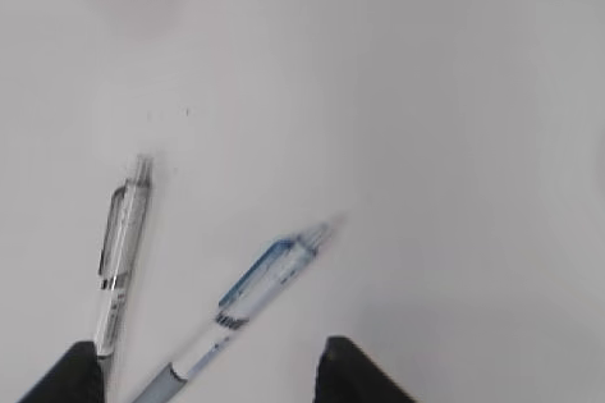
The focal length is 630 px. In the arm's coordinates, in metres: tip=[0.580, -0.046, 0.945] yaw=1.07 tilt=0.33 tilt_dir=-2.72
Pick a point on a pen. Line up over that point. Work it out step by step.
Pen: at (129, 198)
Spot straight below the gripper: (293, 208)
Offset right in the image ≈ -0.070 m
Offset up in the image ≈ 0.003 m
Image right, in the arm's axes = (cos(yaw), sin(yaw)) = (cos(1.07), sin(1.07)) = (0.480, 0.877)
Image up, in the arm's axes = (-sin(yaw), cos(yaw)) = (-0.877, 0.480)
Move = offset right × image right + offset up × image up = -0.070 × (0.480, 0.877) + 0.003 × (-0.877, 0.480) = (-0.036, -0.060) m
Goal = tip + move = (0.580, -0.046) + (-0.036, -0.060) = (0.544, -0.106) m
Length of the move = √((-0.036)² + (-0.060)²) = 0.070 m
Lined up before moving (within 0.02 m)? 0.070 ≥ 0.02, so no
